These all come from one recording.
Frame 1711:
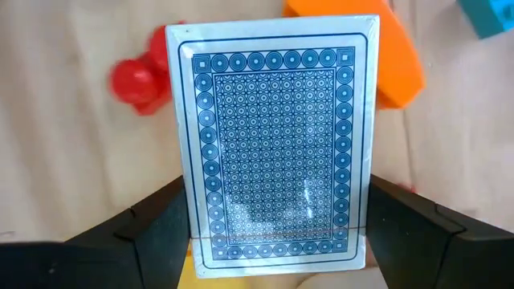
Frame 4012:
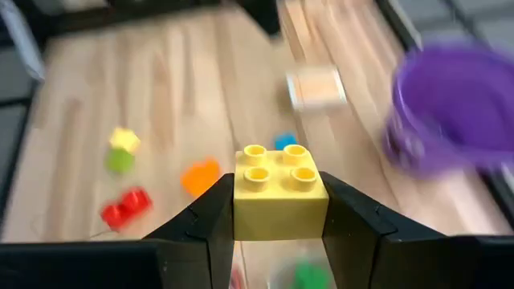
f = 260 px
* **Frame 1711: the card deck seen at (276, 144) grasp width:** 2.5 inches
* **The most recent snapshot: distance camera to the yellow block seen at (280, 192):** 3.5 inches
